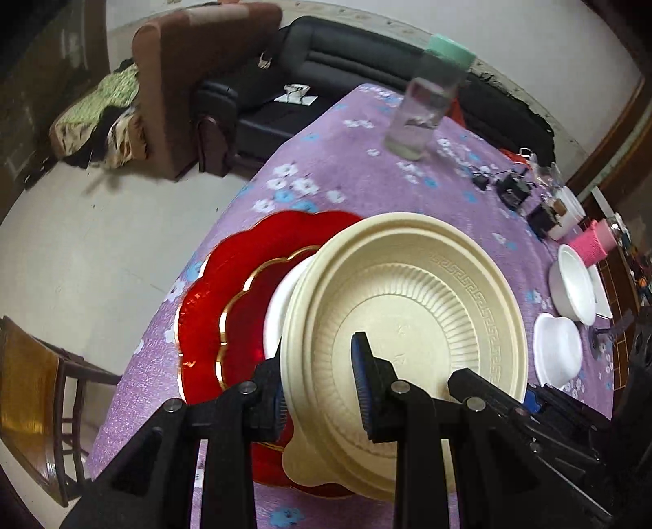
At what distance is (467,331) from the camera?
0.483 feet

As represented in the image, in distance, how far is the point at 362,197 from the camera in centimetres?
27.3

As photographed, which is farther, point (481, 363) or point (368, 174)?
point (368, 174)

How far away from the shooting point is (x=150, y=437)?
51 millimetres

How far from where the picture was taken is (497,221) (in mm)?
338

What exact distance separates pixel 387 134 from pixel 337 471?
1.327 ft

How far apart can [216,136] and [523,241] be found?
125.7 centimetres

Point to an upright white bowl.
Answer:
(573, 285)

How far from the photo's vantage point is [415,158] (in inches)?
13.76

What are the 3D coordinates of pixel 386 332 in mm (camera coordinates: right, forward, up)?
(37, 147, -35)

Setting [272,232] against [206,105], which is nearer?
[272,232]

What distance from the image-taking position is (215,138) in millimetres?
1013

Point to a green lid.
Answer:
(451, 51)

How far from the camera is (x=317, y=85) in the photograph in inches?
41.76

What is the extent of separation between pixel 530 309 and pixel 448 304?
23.6cm

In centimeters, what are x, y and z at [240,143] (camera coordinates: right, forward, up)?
(-39.0, 99.2, 60.3)

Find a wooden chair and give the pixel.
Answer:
(29, 395)

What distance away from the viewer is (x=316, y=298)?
106 millimetres

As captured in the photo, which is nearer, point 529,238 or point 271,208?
point 271,208

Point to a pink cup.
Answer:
(593, 244)

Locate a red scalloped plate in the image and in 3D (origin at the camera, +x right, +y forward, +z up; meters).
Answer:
(220, 309), at (-0.068, 0.150, -0.023)

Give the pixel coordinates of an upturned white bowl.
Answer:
(556, 350)

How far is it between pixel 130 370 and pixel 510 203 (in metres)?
0.589
